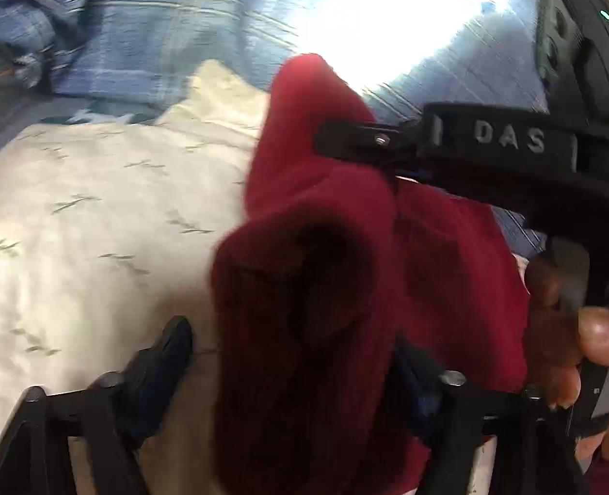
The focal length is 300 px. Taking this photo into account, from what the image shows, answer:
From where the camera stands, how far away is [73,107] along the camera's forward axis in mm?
184

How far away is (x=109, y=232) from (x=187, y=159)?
7.9cm

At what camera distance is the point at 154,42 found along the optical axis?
191 millimetres

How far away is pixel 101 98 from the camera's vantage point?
20.5 cm

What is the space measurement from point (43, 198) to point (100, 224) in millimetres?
42

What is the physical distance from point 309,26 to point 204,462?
1.014 feet

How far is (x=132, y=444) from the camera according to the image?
0.051 m

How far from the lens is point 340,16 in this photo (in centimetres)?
21.3

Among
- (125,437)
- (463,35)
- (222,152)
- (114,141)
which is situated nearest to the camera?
(125,437)

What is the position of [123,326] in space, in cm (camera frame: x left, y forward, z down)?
(7.3, 10.3, 3.3)

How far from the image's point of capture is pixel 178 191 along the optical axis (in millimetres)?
159

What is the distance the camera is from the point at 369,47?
23.4 centimetres

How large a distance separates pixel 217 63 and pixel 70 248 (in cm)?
19.8

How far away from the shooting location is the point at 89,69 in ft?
0.614

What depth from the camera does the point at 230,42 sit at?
20.6cm

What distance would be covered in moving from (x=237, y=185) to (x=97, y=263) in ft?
0.338

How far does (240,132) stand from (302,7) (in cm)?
13.2

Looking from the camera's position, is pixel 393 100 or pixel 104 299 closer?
pixel 104 299

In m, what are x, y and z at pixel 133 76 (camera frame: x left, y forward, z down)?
(0.156, 0.209, -0.159)

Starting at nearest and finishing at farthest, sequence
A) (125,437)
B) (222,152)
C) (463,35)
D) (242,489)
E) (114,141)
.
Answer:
(125,437) < (242,489) < (114,141) < (222,152) < (463,35)

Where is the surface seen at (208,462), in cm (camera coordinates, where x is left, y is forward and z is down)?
(3.5, 8.8, 8.3)

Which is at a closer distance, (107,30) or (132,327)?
(132,327)

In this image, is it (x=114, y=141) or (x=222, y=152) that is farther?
(x=222, y=152)
